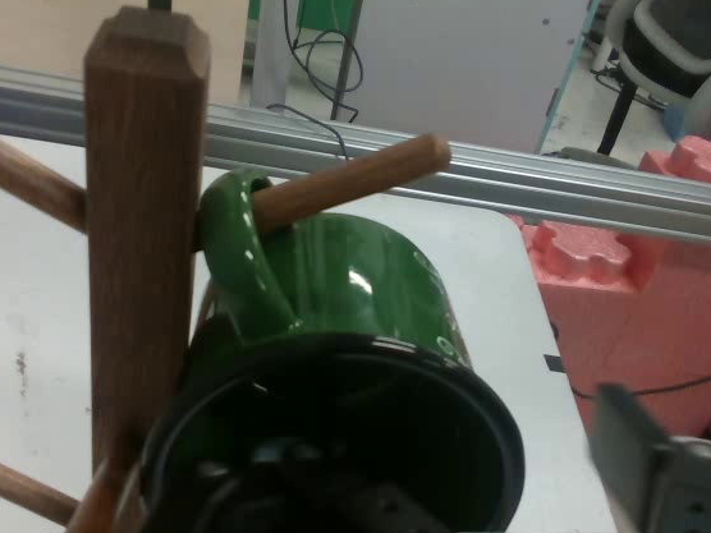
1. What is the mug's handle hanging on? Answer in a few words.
A wooden peg
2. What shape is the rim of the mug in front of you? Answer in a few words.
Round, like a circle
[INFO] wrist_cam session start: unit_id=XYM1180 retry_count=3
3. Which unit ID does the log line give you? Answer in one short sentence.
The unit ID is XYM1180.
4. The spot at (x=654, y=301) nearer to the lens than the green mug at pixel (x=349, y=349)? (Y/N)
N
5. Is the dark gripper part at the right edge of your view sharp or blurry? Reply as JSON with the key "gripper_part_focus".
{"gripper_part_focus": "blurry"}
